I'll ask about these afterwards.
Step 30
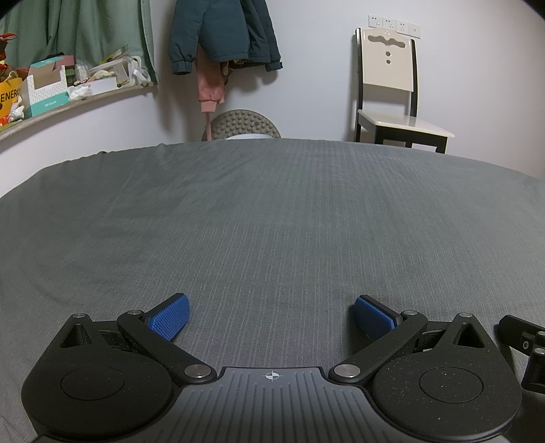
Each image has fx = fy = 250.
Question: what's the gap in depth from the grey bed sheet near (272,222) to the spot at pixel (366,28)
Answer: 84.1 cm

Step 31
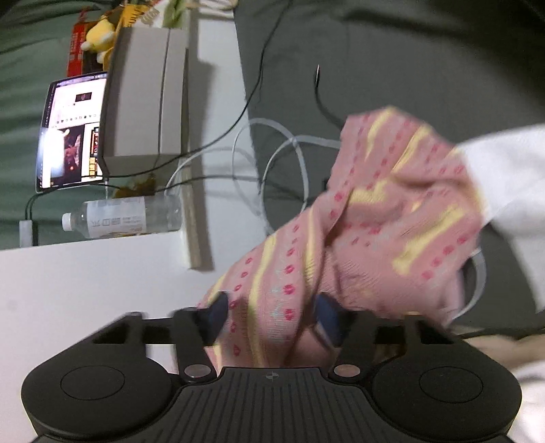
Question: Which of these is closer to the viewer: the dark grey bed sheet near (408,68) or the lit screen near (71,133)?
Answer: the dark grey bed sheet

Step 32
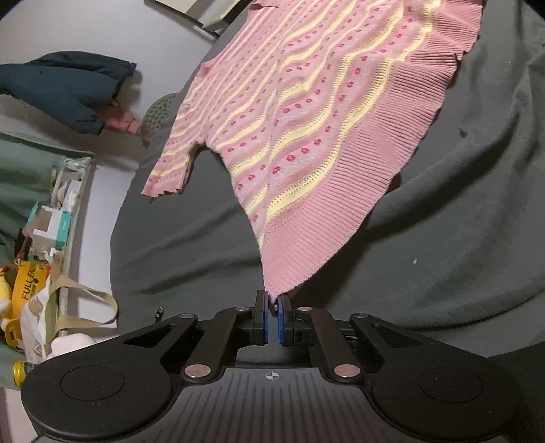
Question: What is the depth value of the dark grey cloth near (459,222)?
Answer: 13.4 cm

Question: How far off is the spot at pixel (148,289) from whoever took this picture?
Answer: 43.9 cm

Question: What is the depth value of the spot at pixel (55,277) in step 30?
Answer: 16.0 cm

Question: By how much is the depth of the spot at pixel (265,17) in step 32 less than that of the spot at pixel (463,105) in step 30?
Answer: 81.9 cm

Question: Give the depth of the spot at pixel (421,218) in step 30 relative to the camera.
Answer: 21.7 cm

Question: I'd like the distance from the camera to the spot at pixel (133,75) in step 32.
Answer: 127.4 cm

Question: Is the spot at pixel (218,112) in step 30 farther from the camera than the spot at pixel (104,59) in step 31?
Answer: yes

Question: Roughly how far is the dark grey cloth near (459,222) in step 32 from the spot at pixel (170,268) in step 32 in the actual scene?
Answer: 39.1 cm

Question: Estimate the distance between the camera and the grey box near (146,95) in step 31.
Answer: 34.6 cm

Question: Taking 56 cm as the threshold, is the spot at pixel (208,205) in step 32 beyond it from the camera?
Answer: no

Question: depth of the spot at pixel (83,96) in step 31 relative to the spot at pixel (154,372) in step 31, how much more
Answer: 35.8 cm

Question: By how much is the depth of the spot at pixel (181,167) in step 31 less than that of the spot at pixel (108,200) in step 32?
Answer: 46.4 cm

